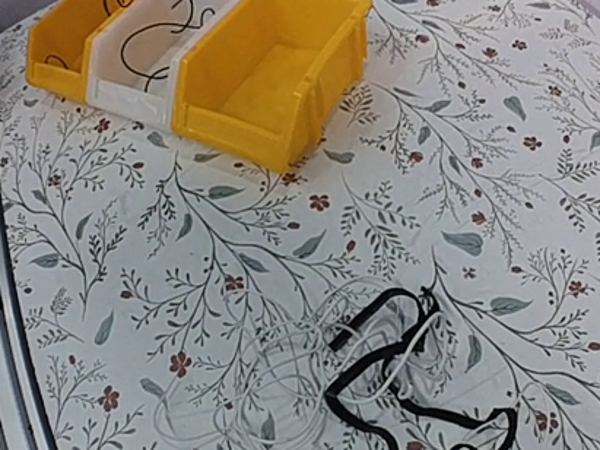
<question>Determine whether the surface at (x=95, y=282) or the surface at (x=463, y=361) is closer to the camera. Reply in plain English.</question>
<answer>The surface at (x=463, y=361) is in front.</answer>
<question>What's the as-the-crow-flies distance from the surface at (x=577, y=117) to the surface at (x=463, y=361)? A rough figure will do. Reply in plain English.</question>
<answer>Straight line: 11 inches.</answer>
<question>Between the surface at (x=568, y=123) and the surface at (x=114, y=253), what's the distance? A rough figure will do. Reply in plain English.</question>
<answer>It comes to 17 inches.</answer>
<question>Give me the depth of the surface at (x=114, y=253). A rough figure will do. Reply in plain English.</question>
<answer>It's about 16 inches away.</answer>
<question>What's the depth of the surface at (x=568, y=123) in this frame? A rough figure will do. Reply in plain English.</question>
<answer>It's 16 inches away.</answer>
<question>how far between the surface at (x=95, y=282) and the surface at (x=516, y=127)
A rough figure will do. Reply in plain English.</question>
<answer>16 inches</answer>
